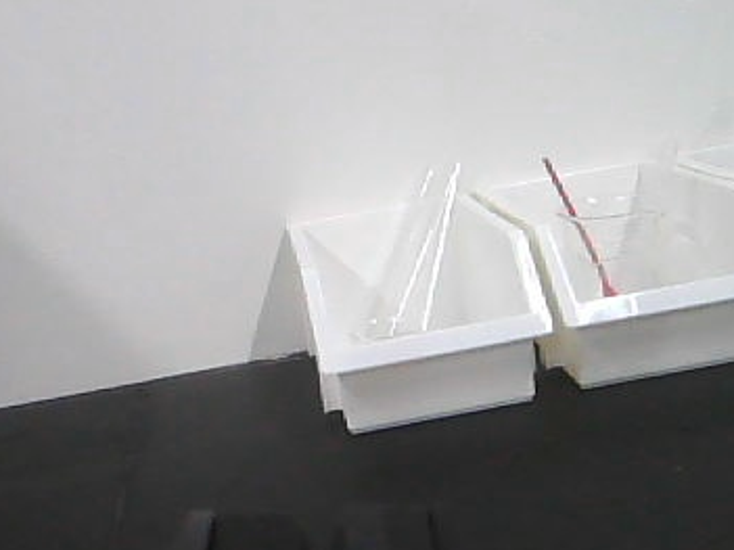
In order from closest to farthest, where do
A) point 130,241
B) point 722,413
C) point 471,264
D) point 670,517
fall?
point 670,517
point 722,413
point 471,264
point 130,241

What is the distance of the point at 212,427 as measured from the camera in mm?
745

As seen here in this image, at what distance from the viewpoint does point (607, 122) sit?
0.889m

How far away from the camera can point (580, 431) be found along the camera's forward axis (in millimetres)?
642

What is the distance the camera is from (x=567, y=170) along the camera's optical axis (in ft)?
2.933

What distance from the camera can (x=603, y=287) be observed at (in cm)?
84.3

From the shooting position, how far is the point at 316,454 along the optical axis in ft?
2.200

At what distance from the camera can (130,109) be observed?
82.7cm

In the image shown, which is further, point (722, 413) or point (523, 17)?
point (523, 17)

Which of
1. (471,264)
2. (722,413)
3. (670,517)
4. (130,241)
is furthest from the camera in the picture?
(130,241)

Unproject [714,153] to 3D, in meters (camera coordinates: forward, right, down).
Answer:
(0.899, 0.293, -0.102)

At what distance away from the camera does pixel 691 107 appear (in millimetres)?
897

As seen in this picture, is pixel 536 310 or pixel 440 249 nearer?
pixel 536 310

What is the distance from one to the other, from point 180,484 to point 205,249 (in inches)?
10.11

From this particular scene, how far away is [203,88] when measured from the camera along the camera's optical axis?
83.2 centimetres

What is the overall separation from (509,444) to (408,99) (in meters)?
0.335

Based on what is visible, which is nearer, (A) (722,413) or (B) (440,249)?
(A) (722,413)

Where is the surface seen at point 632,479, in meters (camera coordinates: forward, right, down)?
(0.574, 0.146, 0.113)

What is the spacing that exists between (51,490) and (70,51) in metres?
0.347

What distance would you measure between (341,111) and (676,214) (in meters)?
0.278

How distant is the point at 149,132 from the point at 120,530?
0.352 meters

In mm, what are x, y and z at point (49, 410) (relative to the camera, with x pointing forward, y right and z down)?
(837, -261, 112)

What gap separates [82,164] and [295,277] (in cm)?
19.7
